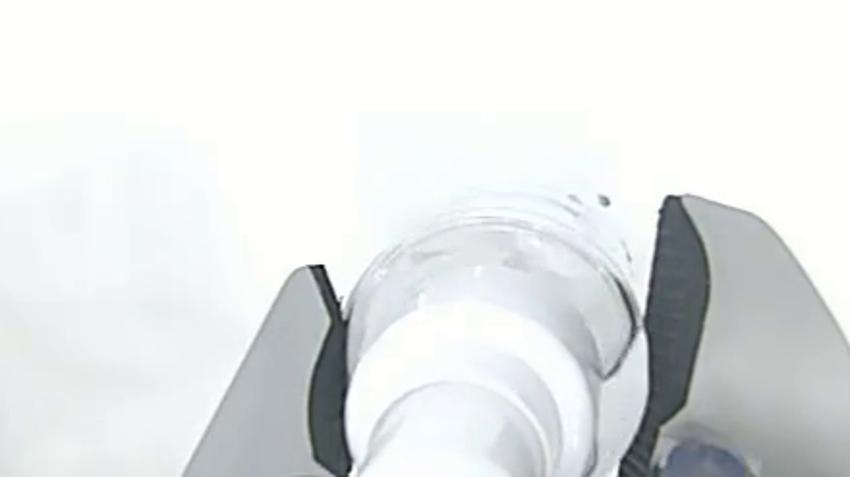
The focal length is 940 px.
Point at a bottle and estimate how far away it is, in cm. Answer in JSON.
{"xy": [493, 329], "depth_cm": 9.2}
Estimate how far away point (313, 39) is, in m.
0.27
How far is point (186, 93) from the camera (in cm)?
27.1
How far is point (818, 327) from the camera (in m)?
0.10
